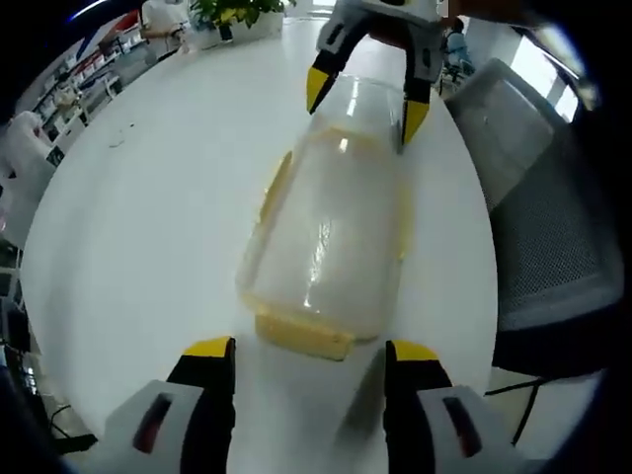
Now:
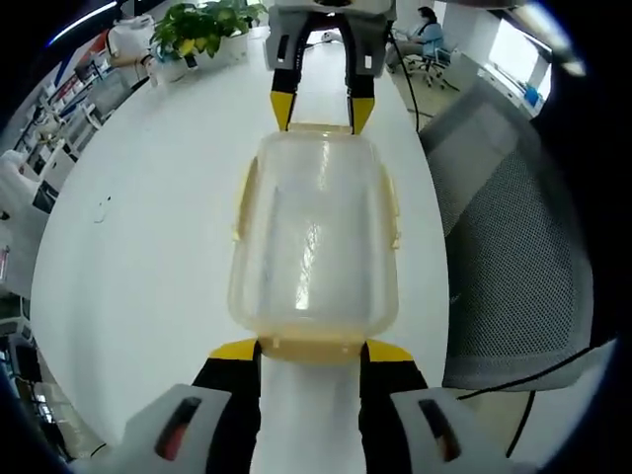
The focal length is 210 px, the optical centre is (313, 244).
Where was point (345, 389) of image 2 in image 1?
[397, 306]
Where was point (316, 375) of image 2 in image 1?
[361, 282]
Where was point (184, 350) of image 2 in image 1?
[182, 248]
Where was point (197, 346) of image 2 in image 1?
[201, 241]
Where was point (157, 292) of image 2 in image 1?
[167, 189]
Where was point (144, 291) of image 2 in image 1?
[152, 191]
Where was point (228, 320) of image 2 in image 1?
[252, 208]
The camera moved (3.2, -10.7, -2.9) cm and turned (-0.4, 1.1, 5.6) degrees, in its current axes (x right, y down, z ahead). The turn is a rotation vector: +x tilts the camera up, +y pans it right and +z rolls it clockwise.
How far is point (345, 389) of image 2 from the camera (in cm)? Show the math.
In image 1: (397, 306)
Lens distortion: too large to triangulate
Depth ≈ 17.1 cm
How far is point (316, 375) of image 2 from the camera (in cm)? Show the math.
In image 1: (361, 282)
Lens distortion: too large to triangulate
Depth ≈ 17.8 cm
